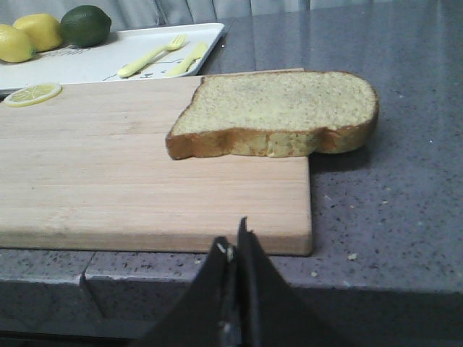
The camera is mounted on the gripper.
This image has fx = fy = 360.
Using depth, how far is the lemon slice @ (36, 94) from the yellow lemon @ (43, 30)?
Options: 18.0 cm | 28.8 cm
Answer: 28.8 cm
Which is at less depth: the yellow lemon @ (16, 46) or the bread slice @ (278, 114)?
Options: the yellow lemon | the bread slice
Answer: the bread slice
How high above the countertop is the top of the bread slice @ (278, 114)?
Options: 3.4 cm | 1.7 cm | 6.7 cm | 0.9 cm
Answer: 3.4 cm
